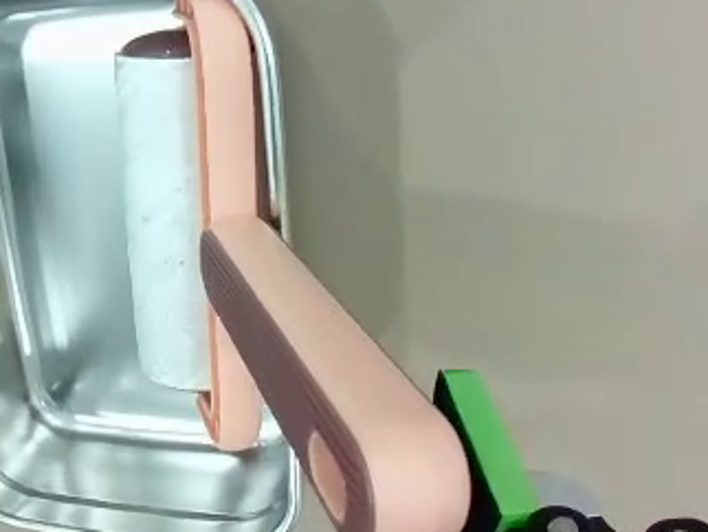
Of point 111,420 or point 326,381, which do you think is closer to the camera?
point 326,381

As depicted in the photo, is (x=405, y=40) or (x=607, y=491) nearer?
(x=405, y=40)

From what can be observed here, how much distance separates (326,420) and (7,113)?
0.19 m

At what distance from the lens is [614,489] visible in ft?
0.94

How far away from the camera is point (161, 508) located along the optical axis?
0.848 ft

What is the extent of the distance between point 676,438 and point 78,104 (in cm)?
24.3

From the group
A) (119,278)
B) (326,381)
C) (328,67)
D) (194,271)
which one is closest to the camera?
(326,381)

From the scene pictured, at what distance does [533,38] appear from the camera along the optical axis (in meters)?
0.23

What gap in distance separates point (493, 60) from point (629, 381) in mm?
121

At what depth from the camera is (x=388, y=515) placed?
0.11 meters

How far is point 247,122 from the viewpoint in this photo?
0.19m

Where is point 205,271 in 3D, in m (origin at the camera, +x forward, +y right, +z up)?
(0.194, -0.036, -0.002)

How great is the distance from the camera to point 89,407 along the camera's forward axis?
0.29 metres

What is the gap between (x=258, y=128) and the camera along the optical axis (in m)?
0.20

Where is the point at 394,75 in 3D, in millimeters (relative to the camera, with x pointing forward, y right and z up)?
(239, 13, 58)

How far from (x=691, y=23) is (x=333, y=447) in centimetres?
17.7

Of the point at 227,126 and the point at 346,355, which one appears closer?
the point at 346,355

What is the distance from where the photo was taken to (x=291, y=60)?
0.789 ft

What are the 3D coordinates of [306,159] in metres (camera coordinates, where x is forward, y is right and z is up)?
(0.252, -0.015, 0.034)

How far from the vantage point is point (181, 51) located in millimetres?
199

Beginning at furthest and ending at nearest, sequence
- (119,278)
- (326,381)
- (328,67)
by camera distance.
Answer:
(119,278)
(328,67)
(326,381)

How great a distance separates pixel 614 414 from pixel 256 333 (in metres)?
0.17

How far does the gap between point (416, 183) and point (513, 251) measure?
0.127ft
